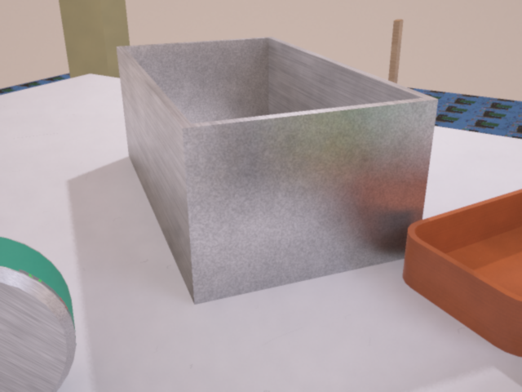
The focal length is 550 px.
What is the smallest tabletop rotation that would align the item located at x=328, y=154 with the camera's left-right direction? Roughly 70°.
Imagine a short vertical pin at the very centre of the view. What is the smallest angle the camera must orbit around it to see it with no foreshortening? Roughly 25°.
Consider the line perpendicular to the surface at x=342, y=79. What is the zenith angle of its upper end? Roughly 90°.
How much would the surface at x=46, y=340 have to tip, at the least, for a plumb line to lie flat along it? Roughly 0°.
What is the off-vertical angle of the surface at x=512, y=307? Roughly 0°.
